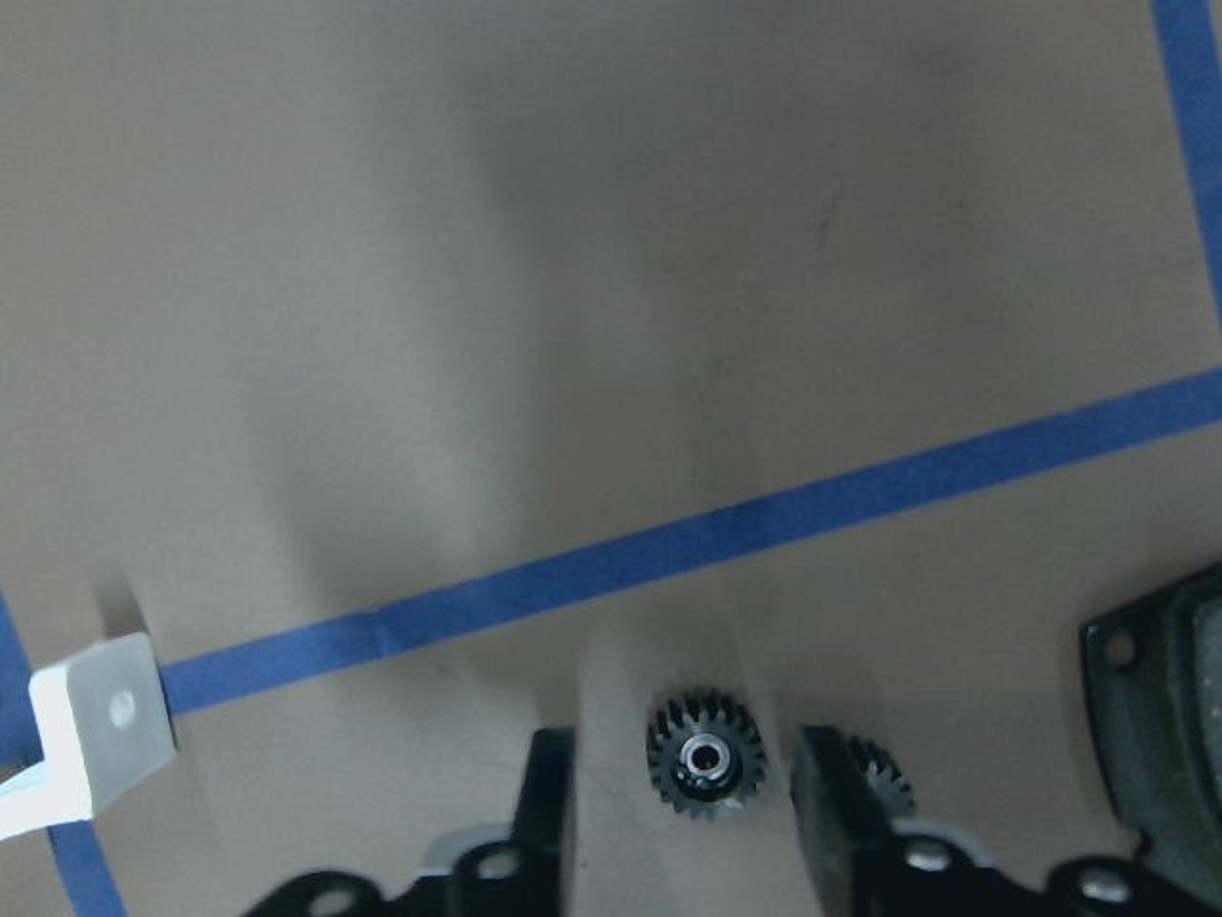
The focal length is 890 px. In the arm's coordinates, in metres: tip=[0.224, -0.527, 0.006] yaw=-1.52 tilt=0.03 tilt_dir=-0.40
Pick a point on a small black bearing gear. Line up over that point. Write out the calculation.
Small black bearing gear: at (707, 759)
Where the gripper would land: (681, 761)
Offset right in the picture ~ 0.005 m
Offset up in the picture ~ 0.000 m
Picture right, in the arm's axes = (cos(yaw), sin(yaw)) = (cos(-1.52), sin(-1.52)) = (0.051, -0.999)
Picture up, in the arm's axes = (-sin(yaw), cos(yaw)) = (0.999, 0.051)
Move = offset right * picture right + offset up * picture up = 0.005 * (0.051, -0.999) + 0.000 * (0.999, 0.051) = (0.000, -0.005) m
New position = tip + move = (0.224, -0.527) + (0.000, -0.005) = (0.224, -0.532) m
Length of the move = sqrt(0.000**2 + (-0.005)**2) = 0.005 m
Lined up to begin with (within 0.02 m)? 0.005 < 0.02, so yes
